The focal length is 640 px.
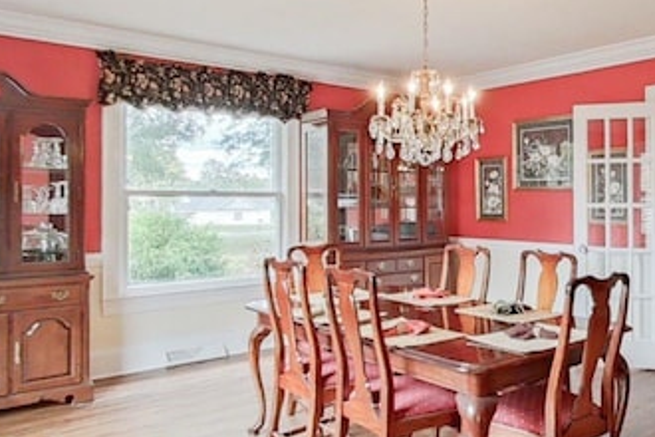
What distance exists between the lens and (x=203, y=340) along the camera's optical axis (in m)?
5.54

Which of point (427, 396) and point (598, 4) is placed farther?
point (598, 4)

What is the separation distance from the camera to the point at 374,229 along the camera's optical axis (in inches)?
233

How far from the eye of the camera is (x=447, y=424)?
2649 millimetres

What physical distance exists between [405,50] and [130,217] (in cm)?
253

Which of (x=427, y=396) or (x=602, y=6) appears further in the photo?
(x=602, y=6)

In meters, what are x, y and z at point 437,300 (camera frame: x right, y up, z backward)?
(0.64, -0.47, -3.65)

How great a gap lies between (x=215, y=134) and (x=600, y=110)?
125 inches

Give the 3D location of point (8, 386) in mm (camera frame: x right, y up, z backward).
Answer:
(-1878, -1010, -4364)

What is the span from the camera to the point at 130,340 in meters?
5.23

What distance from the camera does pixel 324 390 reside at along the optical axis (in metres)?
3.14

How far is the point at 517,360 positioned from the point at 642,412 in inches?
78.2

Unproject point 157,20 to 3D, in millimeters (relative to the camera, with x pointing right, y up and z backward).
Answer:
(-1130, 1367, -4680)

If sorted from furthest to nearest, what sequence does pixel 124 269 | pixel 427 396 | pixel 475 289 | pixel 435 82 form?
pixel 124 269, pixel 475 289, pixel 435 82, pixel 427 396

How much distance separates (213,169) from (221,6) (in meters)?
1.69

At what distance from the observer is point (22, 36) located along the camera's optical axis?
478 centimetres

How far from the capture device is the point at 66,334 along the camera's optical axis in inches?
179

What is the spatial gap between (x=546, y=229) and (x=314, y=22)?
9.08ft

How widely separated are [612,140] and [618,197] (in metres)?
0.47

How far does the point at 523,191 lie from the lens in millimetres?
5840

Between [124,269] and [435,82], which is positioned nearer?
[435,82]

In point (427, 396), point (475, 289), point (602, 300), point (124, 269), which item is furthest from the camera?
point (124, 269)

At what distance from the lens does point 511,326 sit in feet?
9.60
